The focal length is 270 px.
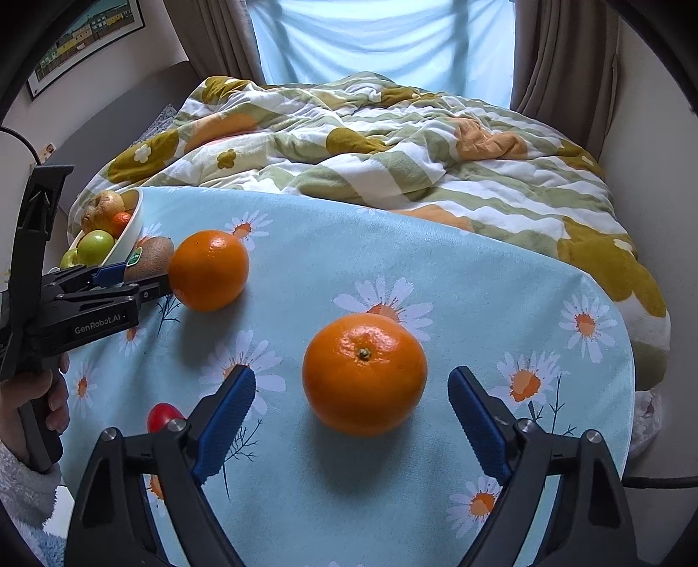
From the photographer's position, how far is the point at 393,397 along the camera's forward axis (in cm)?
10.1

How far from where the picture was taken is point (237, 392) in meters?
0.091

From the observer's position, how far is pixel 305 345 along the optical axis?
0.525ft

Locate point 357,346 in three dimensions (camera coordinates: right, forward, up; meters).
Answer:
(0.003, 0.109, -0.020)

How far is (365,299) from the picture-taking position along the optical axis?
0.561 feet

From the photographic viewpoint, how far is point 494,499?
0.098 m

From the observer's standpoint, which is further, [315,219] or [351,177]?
[351,177]

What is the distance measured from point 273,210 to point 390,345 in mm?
179

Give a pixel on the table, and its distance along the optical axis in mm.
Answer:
(436, 271), 176 mm

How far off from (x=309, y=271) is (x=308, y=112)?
76.3cm

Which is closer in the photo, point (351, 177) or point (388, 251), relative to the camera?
point (388, 251)

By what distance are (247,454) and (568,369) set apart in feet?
0.676

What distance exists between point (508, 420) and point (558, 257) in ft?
1.178

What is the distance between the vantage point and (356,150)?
538 mm

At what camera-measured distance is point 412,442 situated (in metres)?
0.124

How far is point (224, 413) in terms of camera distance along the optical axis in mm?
79

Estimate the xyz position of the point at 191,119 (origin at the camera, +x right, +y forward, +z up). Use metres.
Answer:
(-0.643, 0.766, 0.728)

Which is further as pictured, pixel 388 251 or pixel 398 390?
pixel 388 251
